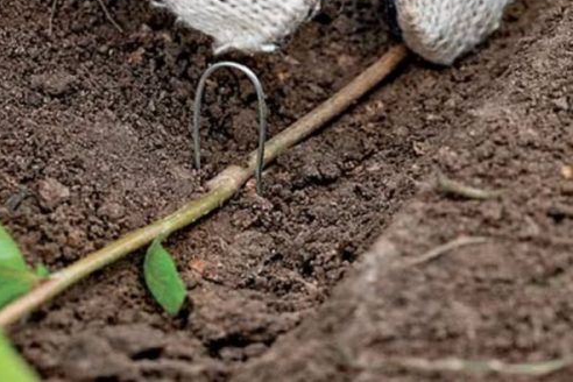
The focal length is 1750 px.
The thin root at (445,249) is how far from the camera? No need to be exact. 54 cm
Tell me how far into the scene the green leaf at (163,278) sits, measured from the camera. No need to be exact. 57 cm
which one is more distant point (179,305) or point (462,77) Point (462,77)
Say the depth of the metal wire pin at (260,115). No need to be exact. 65 cm
